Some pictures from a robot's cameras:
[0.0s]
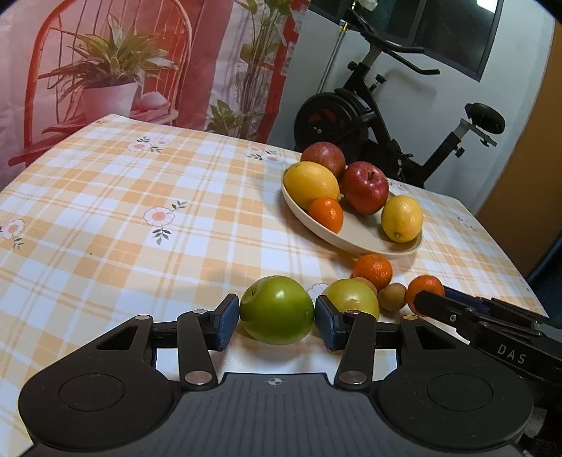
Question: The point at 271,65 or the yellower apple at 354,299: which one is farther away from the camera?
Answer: Checking the point at 271,65 against the yellower apple at 354,299, the farther from the camera turns out to be the point at 271,65.

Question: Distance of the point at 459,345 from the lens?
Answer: The point at 459,345 lies at roughly 6 centimeters from the camera.

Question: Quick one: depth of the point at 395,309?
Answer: The point at 395,309 sits 21 centimeters from the camera.

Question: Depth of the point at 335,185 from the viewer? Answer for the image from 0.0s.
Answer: In camera coordinates, the point at 335,185 has a depth of 28 centimeters.

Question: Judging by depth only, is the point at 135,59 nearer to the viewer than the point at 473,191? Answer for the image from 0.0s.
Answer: Yes.

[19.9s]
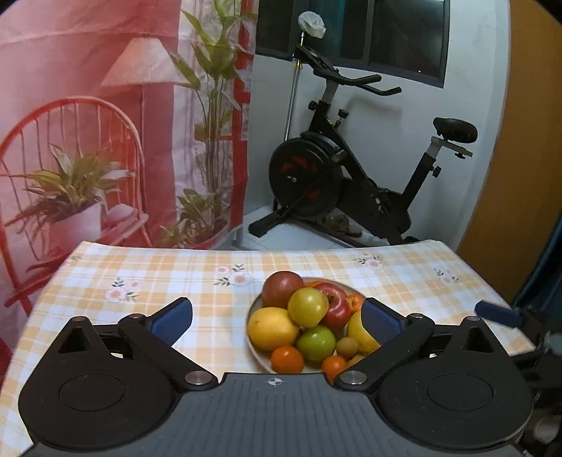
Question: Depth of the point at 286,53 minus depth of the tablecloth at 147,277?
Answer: Compared with the tablecloth at 147,277, the point at 286,53 is farther from the lens by 103 centimeters.

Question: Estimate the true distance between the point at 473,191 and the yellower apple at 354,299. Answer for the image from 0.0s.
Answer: The estimated distance from the yellower apple at 354,299 to the point at 473,191 is 143 centimeters.

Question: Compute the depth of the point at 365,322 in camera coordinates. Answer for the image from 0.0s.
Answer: Along the camera's viewing axis, the point at 365,322 is 10 centimeters out.

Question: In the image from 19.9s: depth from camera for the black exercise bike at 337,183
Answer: From where the picture was taken, the black exercise bike at 337,183 is about 129 centimeters away.

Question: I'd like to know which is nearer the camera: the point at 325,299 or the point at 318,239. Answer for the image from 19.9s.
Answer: Depth-wise, of the point at 325,299 and the point at 318,239, the nearer is the point at 325,299.

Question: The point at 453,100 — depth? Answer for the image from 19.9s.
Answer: The camera is separated from the point at 453,100 by 97 centimeters.

